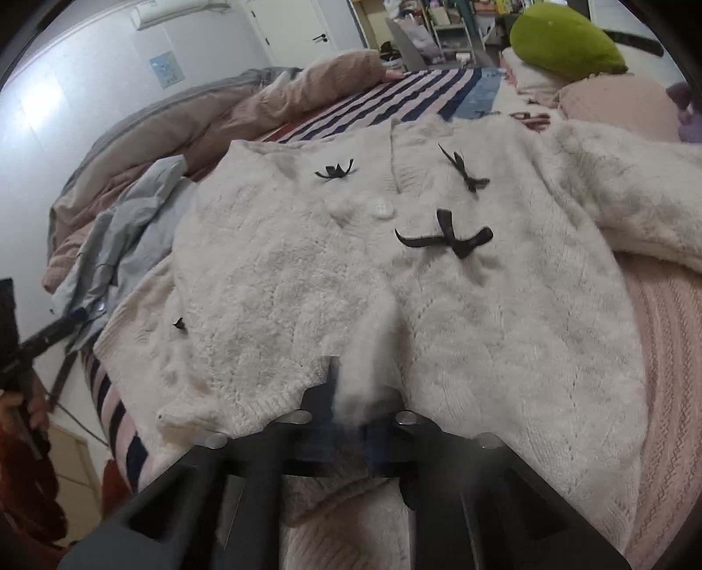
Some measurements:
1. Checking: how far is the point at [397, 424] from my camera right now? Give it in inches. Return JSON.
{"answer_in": 3}
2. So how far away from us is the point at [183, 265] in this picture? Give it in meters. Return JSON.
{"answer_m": 0.19}
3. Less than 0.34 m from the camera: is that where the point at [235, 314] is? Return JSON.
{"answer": true}
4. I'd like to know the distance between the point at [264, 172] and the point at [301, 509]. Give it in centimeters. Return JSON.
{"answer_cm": 26}
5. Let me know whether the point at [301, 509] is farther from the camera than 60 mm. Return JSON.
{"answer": true}
